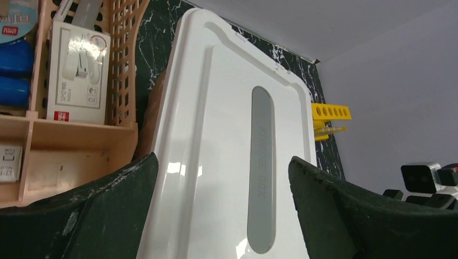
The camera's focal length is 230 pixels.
The distance separating the white lid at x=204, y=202 from the fingertips is 0.06 metres.
